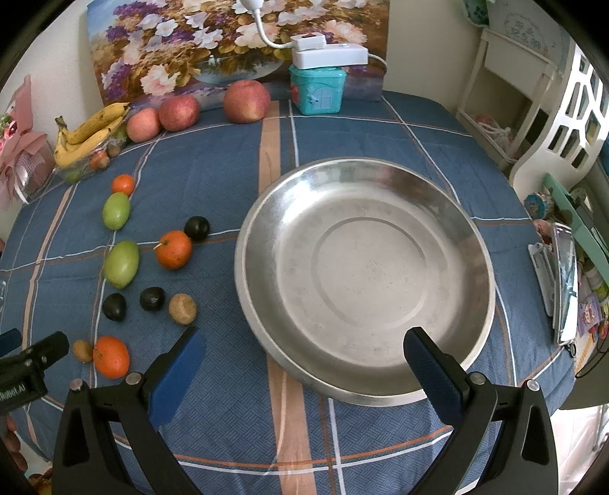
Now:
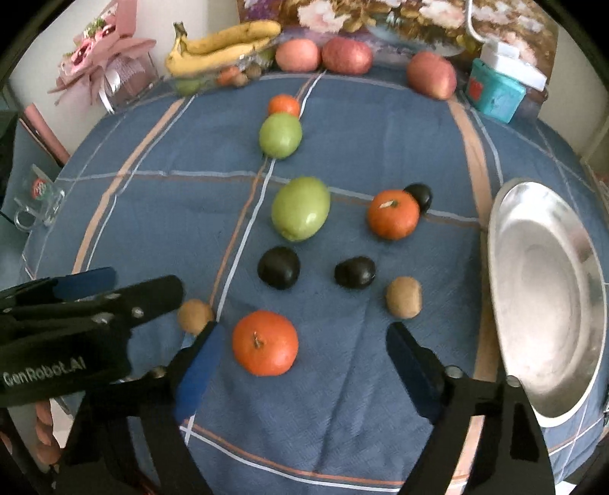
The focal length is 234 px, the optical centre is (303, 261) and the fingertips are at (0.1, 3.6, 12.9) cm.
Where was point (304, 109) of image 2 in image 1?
[139, 179]
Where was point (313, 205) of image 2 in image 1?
[124, 260]
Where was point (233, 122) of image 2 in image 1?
[97, 205]
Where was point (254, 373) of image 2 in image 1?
[106, 376]
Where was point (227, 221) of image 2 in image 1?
[93, 283]
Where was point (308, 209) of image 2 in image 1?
[121, 264]
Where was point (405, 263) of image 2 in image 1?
[189, 283]
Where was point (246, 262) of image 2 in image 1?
[103, 309]
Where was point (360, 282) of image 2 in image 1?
[151, 306]
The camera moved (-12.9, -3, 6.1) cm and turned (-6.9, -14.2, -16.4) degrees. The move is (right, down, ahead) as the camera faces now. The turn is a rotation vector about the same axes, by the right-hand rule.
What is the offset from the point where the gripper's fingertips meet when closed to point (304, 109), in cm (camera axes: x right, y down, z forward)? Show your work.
Same point in image 1: (139, 179)
Lens distortion: too large to triangulate
Depth ≈ 23.6 cm
Right of the camera ≈ 0.1 cm
Down from the camera ≈ -18.1 cm
From the fingertips = (right, down, depth) − fingertips = (0.1, -18.1, 23.6) − (0.1, 3.6, 12.9) = (0.0, -21.7, 10.7) cm
Is that point where the fingertips would close? no
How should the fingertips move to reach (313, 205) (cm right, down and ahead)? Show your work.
Same point in image 1: (124, 260)
Lens distortion: too large to triangulate
Depth ≈ 15.2 cm
Right of the camera = (x − centre x) × depth ÷ focal length = (313 − 303) × 15.2 ÷ 234 = 0.6 cm
Down from the camera = (y − centre y) × depth ÷ focal length = (205 − 261) × 15.2 ÷ 234 = -3.6 cm
From the fingertips = (right, down, depth) − fingertips = (0.6, -3.6, 15.2) − (0.1, 3.6, 12.9) = (0.5, -7.2, 2.3) cm
Is that point where the fingertips would close? no
